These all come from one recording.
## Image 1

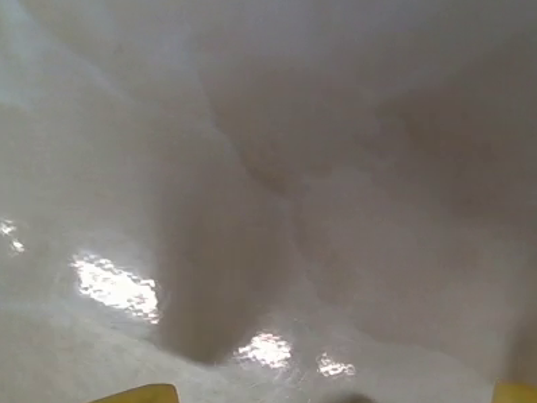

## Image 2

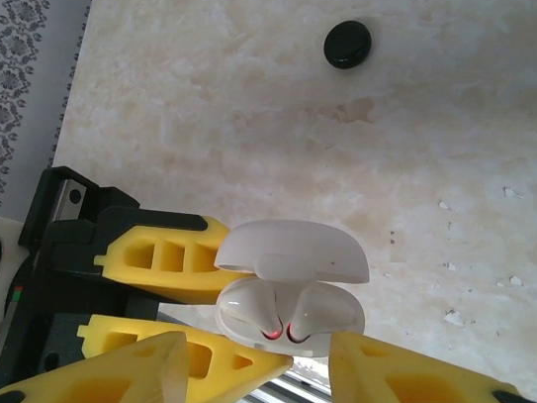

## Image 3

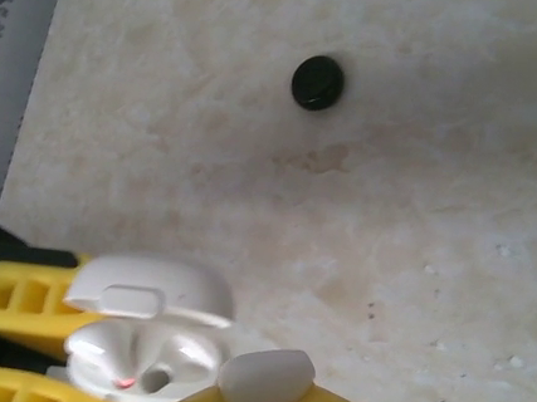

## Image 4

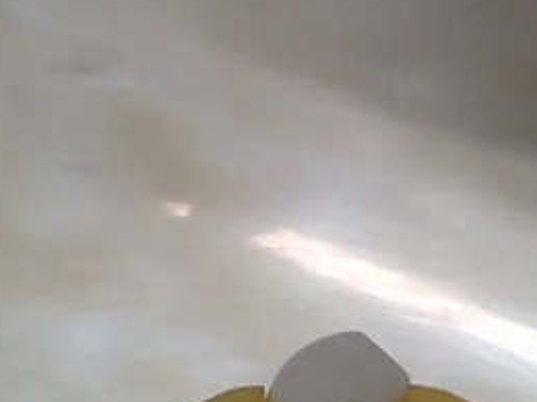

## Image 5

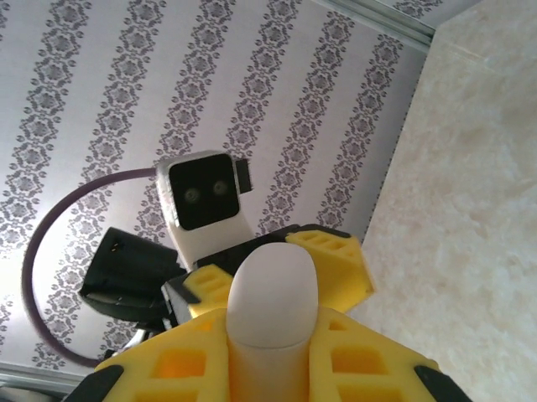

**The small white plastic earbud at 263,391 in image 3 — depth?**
Estimated at 7.6 cm.

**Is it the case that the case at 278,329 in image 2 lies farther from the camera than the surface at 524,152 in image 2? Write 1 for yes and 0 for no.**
0

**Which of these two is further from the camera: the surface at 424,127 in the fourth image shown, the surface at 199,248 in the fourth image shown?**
The surface at 199,248 in the fourth image shown is further away.

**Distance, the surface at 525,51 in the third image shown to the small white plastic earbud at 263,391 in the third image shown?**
Close to 37.1 cm.

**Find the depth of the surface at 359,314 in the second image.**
Looks like 11.8 cm.

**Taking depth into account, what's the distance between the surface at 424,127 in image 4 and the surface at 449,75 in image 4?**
They're about 0.9 cm apart.

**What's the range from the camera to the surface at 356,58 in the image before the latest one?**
Maybe 12.7 cm.

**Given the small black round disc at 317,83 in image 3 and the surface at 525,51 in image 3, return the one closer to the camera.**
The surface at 525,51 in image 3 is closer.

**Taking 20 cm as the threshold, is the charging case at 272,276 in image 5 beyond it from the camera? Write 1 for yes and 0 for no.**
0

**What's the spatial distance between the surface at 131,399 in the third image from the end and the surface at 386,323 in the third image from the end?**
Estimated: 27.4 cm.

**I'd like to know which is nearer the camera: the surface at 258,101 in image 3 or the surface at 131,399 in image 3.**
Going with the surface at 131,399 in image 3.

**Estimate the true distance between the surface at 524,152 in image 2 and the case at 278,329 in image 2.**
31.2 cm

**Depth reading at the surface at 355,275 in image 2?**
Its depth is about 11.0 cm.

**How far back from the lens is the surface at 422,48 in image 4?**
Close to 12.2 cm.

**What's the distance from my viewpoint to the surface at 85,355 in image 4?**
That's 17.3 cm.

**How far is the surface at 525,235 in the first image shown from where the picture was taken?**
The camera is 8.3 cm from the surface at 525,235 in the first image shown.

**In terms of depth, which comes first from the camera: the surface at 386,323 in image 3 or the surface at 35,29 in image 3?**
It looks like the surface at 386,323 in image 3 is nearer.

